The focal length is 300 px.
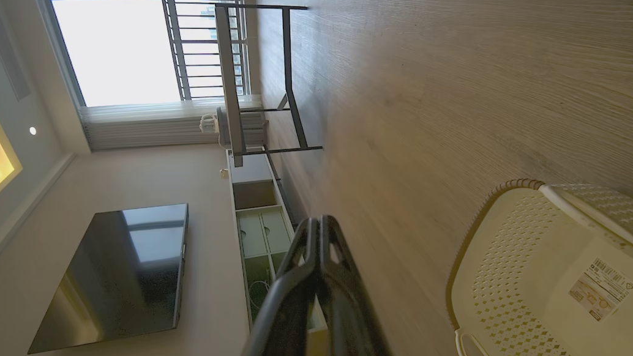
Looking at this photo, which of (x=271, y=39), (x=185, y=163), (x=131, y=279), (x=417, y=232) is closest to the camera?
(x=417, y=232)

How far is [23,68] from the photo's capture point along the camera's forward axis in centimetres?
273.9

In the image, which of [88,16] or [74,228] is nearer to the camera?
[74,228]

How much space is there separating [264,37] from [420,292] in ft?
9.368

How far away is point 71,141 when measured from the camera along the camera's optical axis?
318.5 cm

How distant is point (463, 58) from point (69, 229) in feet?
9.114

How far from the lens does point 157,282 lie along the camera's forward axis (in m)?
1.756

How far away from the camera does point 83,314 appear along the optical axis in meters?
1.551

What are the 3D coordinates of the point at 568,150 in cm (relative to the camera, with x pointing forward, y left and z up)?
(43.4, -36.7, 4.1)

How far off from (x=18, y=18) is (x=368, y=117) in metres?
3.482

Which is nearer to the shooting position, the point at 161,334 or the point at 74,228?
the point at 161,334

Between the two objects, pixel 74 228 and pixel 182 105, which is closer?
pixel 74 228

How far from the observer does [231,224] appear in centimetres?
239.3

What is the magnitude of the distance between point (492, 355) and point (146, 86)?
396.1 cm

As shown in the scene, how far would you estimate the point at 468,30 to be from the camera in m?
0.594

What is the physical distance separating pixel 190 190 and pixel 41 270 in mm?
1160

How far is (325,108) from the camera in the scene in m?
1.509

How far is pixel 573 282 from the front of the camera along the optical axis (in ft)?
1.398

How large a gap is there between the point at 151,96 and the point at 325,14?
114.71 inches

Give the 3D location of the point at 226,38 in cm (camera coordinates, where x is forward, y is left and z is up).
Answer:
(134.9, 40.0, 62.4)

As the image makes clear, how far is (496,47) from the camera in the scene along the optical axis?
53.3 cm

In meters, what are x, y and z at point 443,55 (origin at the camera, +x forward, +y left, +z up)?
(0.668, -0.282, 0.272)

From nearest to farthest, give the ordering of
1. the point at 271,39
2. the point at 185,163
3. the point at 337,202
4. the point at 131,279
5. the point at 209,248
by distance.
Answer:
the point at 337,202, the point at 131,279, the point at 209,248, the point at 271,39, the point at 185,163
